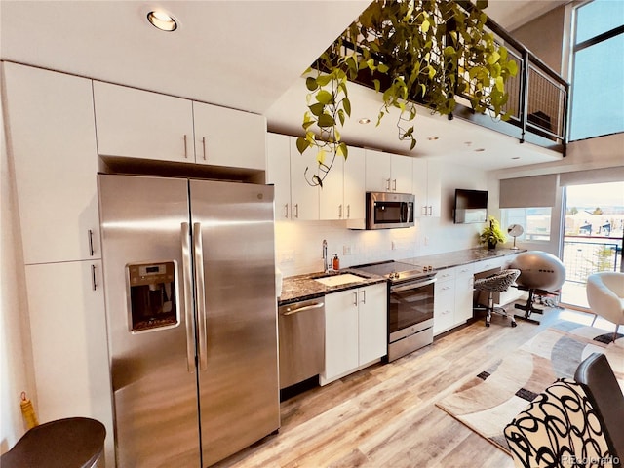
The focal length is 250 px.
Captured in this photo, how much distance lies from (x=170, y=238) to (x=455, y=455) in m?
2.33

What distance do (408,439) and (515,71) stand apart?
296 centimetres

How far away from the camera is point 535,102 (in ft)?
12.8

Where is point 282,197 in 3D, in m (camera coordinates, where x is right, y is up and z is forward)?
(-0.27, 0.33, 2.30)

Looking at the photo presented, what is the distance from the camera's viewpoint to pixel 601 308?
3.16 m

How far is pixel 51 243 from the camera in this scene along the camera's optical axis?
130 cm

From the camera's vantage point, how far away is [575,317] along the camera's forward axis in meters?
3.94

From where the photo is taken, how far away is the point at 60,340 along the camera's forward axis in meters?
1.33

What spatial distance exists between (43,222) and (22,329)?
0.54m

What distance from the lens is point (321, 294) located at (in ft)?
7.36

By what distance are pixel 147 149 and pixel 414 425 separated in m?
2.71

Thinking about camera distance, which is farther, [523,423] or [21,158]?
[21,158]

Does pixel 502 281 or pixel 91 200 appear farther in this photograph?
pixel 502 281

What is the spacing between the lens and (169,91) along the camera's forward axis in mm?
1488

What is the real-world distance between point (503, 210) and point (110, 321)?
248 inches

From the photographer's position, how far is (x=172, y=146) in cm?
156

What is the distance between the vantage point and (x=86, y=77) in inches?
52.6

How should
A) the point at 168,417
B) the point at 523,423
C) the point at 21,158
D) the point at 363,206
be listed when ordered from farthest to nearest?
the point at 363,206 > the point at 168,417 > the point at 21,158 > the point at 523,423

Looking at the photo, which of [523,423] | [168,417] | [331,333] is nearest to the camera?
[523,423]

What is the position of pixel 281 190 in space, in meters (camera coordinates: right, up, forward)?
(-0.28, 0.39, 2.28)

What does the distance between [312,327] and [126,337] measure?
53.0 inches

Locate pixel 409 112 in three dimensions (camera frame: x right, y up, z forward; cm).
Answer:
(80, 99, 206)
